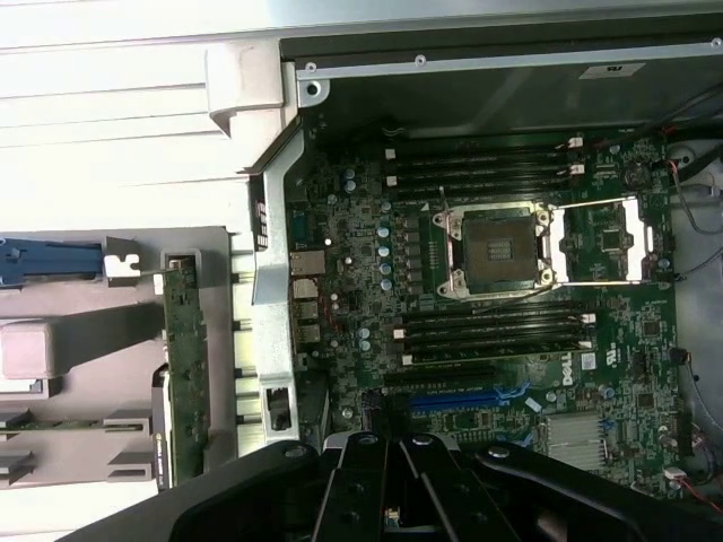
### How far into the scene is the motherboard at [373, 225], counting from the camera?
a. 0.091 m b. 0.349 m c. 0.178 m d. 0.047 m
b.

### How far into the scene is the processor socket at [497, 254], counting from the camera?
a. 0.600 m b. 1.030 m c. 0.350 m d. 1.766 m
c.

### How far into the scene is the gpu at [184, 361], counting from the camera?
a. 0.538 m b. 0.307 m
b.

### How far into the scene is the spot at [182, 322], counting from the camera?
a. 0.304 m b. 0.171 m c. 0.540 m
a.

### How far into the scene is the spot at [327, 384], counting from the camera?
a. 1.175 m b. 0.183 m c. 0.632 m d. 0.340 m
d.

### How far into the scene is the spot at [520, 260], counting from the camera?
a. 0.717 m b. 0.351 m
b.

